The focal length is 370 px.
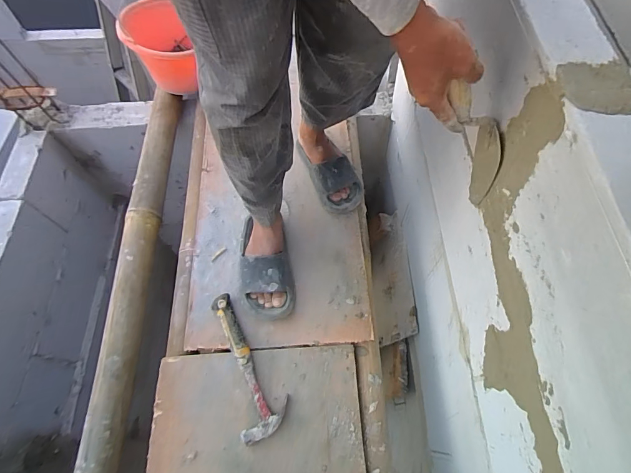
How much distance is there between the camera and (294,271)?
2.751 feet

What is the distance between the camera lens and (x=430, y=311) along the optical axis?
2.785ft

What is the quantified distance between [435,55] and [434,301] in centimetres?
58.7

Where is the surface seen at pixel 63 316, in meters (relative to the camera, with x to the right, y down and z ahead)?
(-0.772, 0.245, 1.199)

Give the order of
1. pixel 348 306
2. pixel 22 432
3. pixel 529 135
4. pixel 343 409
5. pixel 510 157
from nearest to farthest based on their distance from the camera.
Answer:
pixel 529 135
pixel 510 157
pixel 343 409
pixel 348 306
pixel 22 432

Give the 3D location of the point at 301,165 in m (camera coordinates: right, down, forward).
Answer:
(-0.033, -0.181, 0.958)

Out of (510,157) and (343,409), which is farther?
(343,409)

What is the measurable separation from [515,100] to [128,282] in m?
0.801

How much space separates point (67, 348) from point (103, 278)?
268 millimetres

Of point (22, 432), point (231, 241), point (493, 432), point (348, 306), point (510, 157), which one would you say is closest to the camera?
point (510, 157)

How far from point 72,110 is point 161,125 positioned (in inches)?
13.52

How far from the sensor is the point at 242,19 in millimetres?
401

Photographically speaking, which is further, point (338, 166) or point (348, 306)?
point (338, 166)

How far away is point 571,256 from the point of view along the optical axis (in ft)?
1.128

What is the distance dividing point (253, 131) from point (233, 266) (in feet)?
1.285

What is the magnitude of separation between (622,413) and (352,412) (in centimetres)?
49.5

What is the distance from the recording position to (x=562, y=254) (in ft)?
1.165

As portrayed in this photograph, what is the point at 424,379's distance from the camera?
36.50 inches

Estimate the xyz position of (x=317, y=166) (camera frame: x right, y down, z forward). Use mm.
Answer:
(8, -169, 906)

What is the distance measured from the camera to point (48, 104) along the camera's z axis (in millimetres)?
1136

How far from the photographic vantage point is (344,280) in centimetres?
82.9

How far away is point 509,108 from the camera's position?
44.3 cm
